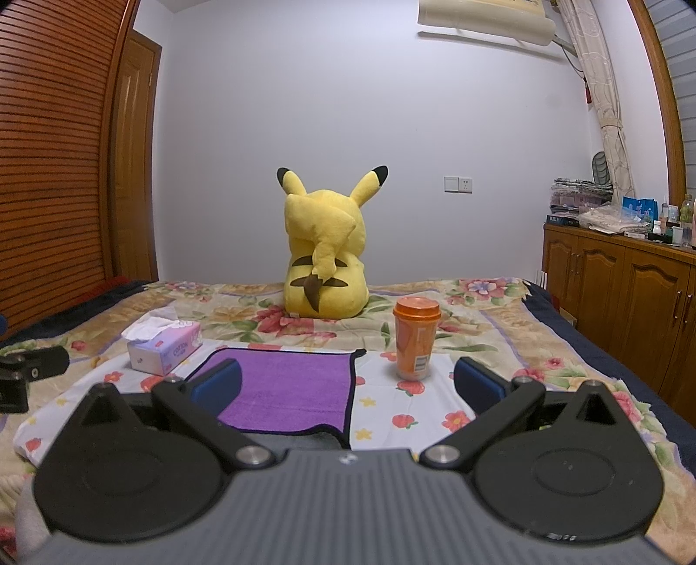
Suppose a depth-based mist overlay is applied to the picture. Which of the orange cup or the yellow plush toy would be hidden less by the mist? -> The orange cup
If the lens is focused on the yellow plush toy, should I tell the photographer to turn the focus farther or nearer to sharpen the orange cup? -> Nearer
